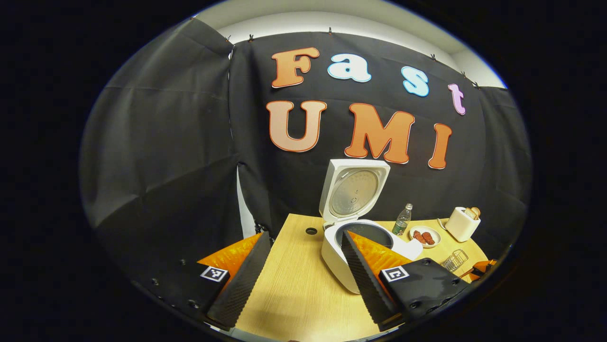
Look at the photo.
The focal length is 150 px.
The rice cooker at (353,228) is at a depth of 0.510 m.
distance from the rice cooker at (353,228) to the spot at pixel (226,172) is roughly 0.715 m
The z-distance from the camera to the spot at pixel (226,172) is 0.776 m.
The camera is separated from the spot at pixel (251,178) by 0.961 m.
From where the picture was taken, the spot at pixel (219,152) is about 0.689 m away.
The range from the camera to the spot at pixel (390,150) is 0.676 m.
